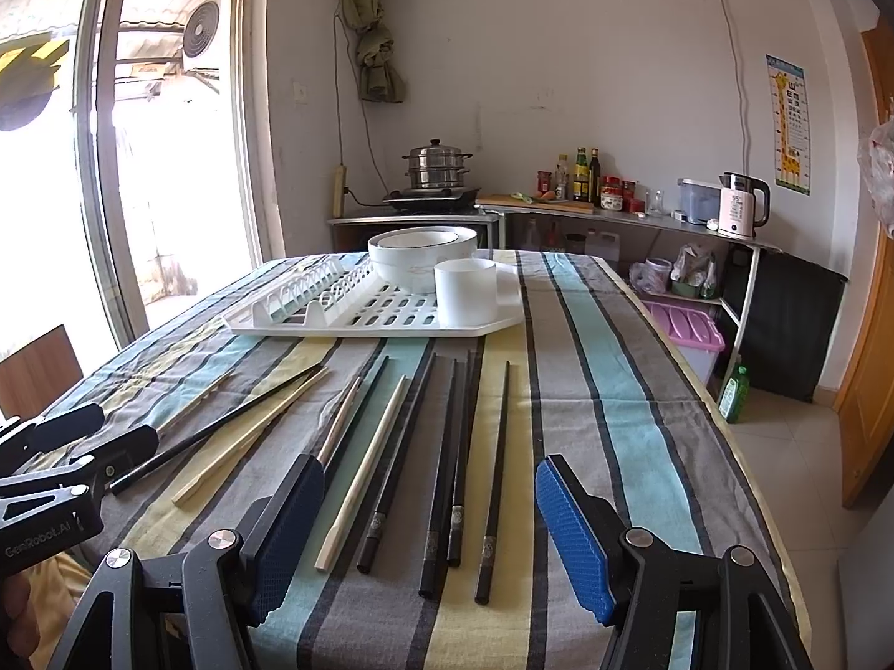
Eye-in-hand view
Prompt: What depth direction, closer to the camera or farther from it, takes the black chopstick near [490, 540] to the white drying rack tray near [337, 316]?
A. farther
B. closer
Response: A

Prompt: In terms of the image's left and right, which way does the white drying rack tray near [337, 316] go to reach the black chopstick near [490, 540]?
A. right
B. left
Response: A

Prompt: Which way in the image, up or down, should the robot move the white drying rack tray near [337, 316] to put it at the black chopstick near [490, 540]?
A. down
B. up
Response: A

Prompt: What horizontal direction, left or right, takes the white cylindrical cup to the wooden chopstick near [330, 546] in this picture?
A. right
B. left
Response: B

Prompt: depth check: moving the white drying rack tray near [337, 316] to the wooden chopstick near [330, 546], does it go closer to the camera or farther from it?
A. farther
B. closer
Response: B

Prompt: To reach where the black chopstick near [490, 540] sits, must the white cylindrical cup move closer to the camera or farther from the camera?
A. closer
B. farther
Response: A

